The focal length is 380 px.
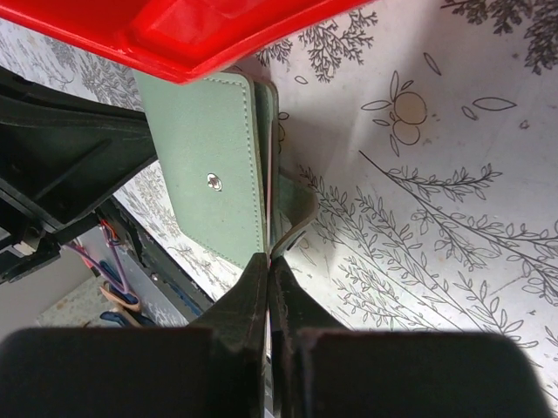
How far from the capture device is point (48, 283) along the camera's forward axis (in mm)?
2241

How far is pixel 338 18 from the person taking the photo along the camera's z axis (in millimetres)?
109

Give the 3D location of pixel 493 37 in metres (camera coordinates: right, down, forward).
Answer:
(0.048, -0.038, 0.084)

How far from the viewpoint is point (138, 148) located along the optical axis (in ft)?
0.67

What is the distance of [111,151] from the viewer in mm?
198

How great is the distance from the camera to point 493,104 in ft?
0.30

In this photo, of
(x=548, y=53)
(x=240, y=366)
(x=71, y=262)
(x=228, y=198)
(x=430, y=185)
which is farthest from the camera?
(x=71, y=262)

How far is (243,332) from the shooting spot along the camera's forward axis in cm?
7.2

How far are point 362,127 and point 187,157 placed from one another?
3.51 inches

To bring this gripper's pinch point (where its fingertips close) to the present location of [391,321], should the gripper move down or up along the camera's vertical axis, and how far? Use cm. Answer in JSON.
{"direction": "down", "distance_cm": 3.1}

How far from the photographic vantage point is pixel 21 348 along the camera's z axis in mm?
32

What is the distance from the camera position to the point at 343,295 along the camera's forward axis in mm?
186

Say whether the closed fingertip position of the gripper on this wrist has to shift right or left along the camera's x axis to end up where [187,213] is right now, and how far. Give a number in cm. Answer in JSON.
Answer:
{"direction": "left", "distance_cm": 4.8}

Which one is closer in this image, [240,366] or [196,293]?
[240,366]

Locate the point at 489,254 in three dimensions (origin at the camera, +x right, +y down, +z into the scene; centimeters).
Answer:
(6.4, 1.4, 11.5)

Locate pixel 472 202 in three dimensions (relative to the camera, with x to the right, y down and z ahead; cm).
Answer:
(5.6, -0.2, 11.0)

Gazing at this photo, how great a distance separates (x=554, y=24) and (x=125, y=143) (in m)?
0.18

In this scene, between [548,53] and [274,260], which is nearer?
[548,53]

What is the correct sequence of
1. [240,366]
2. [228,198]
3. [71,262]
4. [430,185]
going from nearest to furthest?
[240,366] < [430,185] < [228,198] < [71,262]

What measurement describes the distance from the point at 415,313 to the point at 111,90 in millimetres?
236

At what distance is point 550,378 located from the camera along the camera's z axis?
0.402 feet

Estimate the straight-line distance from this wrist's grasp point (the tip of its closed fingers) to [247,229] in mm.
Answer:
29

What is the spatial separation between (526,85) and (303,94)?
2.71 inches

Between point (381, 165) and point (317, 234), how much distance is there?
0.06 metres

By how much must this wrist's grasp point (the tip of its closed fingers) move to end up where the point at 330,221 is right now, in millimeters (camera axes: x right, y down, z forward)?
(25, -15, 13)

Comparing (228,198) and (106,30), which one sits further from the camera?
(228,198)

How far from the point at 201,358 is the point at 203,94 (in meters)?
0.13
